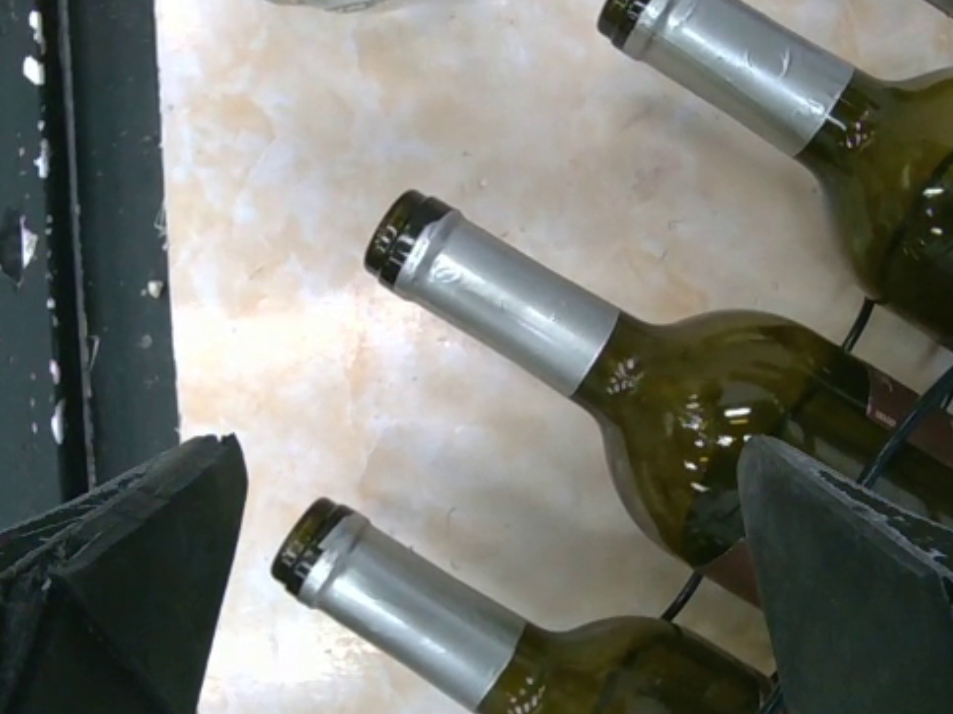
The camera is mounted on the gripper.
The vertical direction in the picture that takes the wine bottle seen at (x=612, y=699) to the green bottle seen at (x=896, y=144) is up.
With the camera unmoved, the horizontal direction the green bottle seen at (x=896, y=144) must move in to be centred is left.
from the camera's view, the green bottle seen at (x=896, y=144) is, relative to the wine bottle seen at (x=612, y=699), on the right.
